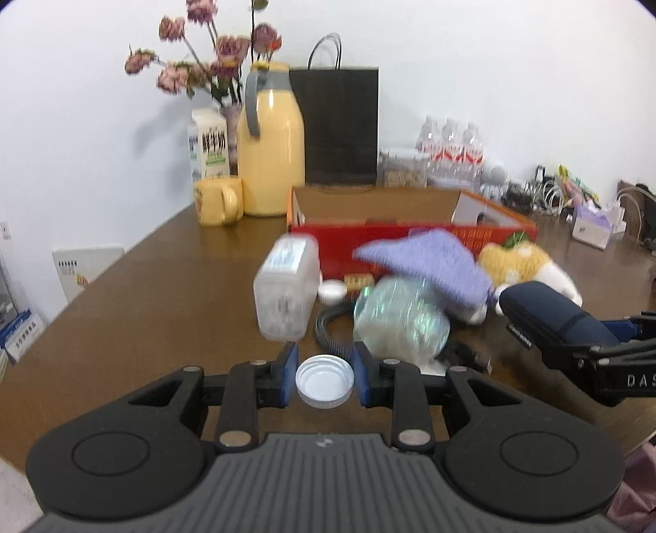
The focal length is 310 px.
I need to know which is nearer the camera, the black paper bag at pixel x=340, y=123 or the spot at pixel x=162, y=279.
The spot at pixel x=162, y=279, by the look of it.
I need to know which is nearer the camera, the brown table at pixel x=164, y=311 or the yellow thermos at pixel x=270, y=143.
The brown table, by the look of it.
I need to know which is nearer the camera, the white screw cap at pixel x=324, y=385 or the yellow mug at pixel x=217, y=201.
The white screw cap, by the look of it.
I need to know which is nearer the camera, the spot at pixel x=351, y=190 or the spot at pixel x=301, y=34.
The spot at pixel x=351, y=190, by the look of it.
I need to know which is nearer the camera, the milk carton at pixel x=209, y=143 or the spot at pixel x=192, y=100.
The milk carton at pixel x=209, y=143, by the look of it.
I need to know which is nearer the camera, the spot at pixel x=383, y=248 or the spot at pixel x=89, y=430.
The spot at pixel x=89, y=430, by the look of it.
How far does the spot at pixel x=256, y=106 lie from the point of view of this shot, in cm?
50.3 cm from the camera.
